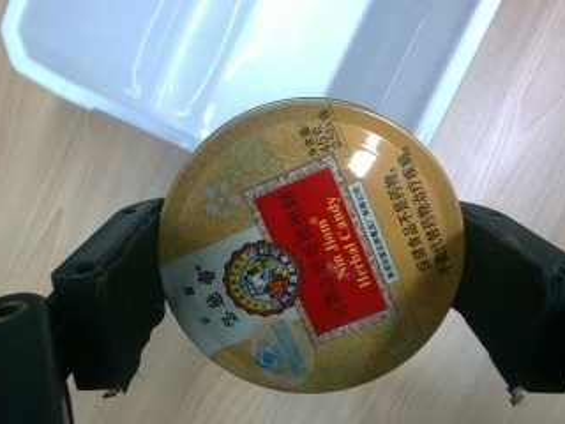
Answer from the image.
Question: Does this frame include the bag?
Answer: No

